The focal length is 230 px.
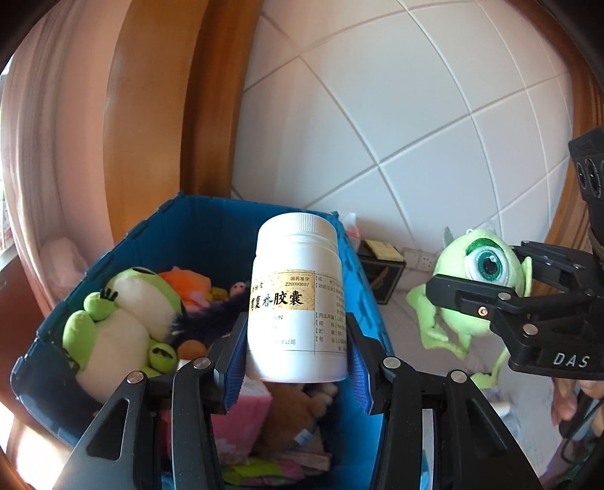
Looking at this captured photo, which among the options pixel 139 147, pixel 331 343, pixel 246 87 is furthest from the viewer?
pixel 246 87

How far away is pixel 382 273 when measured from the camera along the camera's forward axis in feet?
2.259

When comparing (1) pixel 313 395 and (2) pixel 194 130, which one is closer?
(1) pixel 313 395

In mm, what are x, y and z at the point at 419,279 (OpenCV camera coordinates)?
(497, 91, 853)

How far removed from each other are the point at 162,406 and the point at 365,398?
0.241ft

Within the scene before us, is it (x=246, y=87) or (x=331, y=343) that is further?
(x=246, y=87)

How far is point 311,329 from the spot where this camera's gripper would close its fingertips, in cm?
4.6

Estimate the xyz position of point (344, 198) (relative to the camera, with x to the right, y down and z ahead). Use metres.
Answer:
(0.148, -0.186, 0.710)

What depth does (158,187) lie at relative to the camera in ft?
1.765

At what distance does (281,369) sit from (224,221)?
1.764ft

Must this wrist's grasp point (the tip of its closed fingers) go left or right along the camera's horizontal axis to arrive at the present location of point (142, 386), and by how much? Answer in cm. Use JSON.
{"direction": "left", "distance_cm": 5.3}

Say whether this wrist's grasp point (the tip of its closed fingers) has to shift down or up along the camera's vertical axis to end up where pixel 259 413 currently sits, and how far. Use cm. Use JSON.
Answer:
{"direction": "down", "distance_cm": 12.0}

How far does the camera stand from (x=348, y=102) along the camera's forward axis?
1.823 ft

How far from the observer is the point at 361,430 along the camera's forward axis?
211mm

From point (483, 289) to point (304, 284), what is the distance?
0.091 meters

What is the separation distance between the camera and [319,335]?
8.5 cm

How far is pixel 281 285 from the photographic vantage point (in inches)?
3.69

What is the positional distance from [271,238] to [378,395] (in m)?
0.081

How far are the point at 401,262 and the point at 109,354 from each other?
73.3 centimetres

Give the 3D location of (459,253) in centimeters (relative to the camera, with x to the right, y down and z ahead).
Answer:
(9.6, -0.2, 11.4)

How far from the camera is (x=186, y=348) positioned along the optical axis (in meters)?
0.238

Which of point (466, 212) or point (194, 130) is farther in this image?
point (466, 212)

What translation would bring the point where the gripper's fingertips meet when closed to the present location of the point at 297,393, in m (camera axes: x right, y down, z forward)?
(0.000, 0.143, 0.135)

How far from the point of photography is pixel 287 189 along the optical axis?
70.0 cm

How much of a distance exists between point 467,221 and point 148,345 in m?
1.009

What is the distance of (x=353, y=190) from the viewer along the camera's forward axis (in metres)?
0.696

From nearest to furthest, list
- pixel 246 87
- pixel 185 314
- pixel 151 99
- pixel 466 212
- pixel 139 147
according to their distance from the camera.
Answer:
pixel 185 314, pixel 151 99, pixel 139 147, pixel 246 87, pixel 466 212
